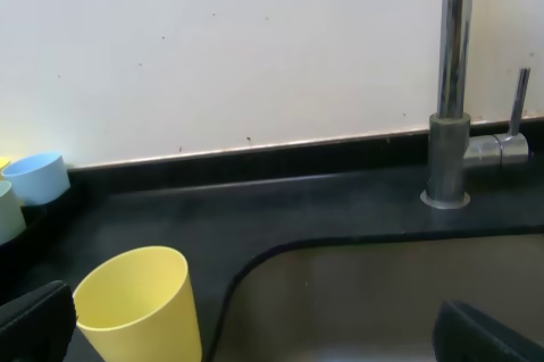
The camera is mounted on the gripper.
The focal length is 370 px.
I need to point straight at the yellow cup at (133,296). How much left/right, how much up/down? Report lengths in centimetres. 9 centimeters to the left and 13 centimeters down
What is the current distance between the fingertips and the faucet? Report lengths in centimetres. 34 centimeters
The yellow cup at (133,296): how far in front of the fingers, along the direction the hand points? Report lengths in centimetres. 13 centimeters
